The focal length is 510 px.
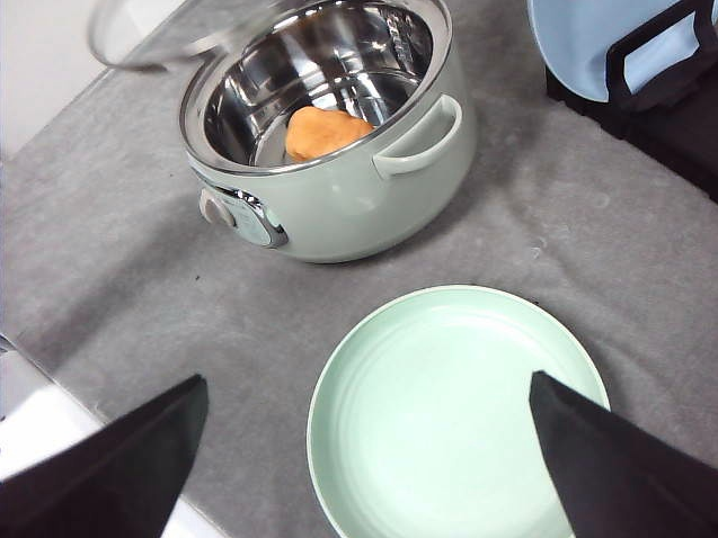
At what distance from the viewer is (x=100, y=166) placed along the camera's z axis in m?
0.69

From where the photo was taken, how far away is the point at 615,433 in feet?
0.30

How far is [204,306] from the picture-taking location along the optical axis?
0.50 metres

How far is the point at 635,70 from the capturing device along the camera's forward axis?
439 mm

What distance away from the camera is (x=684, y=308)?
13.80 inches

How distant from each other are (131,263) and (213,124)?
8.00 inches

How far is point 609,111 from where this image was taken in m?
0.44

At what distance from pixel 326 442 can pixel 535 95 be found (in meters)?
0.38

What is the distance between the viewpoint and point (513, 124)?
0.49 meters

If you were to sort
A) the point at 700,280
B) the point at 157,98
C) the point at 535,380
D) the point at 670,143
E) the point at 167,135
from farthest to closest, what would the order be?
the point at 157,98 → the point at 167,135 → the point at 670,143 → the point at 700,280 → the point at 535,380

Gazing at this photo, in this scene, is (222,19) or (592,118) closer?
(592,118)

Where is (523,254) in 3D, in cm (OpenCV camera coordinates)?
(13.4, -1.2, 41.4)

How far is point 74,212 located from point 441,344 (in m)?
0.52

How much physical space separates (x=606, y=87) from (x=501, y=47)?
169mm

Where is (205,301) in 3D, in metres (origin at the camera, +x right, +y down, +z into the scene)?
(-0.149, 0.031, 0.500)

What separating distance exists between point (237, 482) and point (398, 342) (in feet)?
0.53

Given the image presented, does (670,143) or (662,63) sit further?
(662,63)

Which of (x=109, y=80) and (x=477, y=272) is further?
(x=109, y=80)

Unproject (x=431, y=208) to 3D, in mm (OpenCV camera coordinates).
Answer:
(59, -50, 417)

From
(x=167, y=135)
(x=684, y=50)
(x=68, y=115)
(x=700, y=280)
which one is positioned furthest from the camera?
(x=68, y=115)

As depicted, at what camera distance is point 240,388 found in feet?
1.42

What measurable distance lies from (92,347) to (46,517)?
0.50 meters

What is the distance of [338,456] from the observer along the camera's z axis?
362 millimetres
